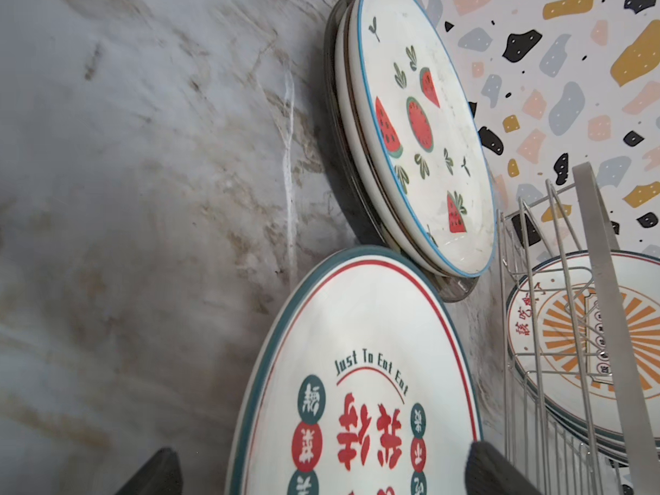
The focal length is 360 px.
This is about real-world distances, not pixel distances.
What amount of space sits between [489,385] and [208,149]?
0.32 m

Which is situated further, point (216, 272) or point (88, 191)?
point (216, 272)

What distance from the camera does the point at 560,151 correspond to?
0.52 metres

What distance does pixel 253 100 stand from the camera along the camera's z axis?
0.644 ft

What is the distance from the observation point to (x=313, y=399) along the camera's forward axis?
0.15 metres

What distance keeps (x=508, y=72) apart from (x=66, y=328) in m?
0.56

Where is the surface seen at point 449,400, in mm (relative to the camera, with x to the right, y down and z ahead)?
(75, 91, 228)

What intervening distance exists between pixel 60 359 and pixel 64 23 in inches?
4.40

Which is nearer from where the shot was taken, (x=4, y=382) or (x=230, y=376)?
(x=4, y=382)

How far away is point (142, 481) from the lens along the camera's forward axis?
0.08 m

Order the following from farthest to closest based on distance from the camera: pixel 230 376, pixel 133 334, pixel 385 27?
pixel 385 27
pixel 230 376
pixel 133 334

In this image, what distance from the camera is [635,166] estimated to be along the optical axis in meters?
0.49

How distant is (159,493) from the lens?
0.256 ft

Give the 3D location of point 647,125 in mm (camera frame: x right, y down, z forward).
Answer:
(396, -142, 469)

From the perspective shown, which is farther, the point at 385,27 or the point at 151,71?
the point at 385,27

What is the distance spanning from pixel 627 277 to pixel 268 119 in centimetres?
37.7

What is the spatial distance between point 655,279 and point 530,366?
0.478ft

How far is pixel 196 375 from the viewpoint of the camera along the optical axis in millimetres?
136

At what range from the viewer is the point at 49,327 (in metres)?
0.11

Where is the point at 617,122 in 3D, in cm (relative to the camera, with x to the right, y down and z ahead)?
(36.8, -14.8, 48.1)

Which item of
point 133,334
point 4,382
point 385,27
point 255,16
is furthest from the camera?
point 385,27

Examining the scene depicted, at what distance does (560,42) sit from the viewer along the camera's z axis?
18.39 inches

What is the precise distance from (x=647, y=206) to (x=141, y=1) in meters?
0.62
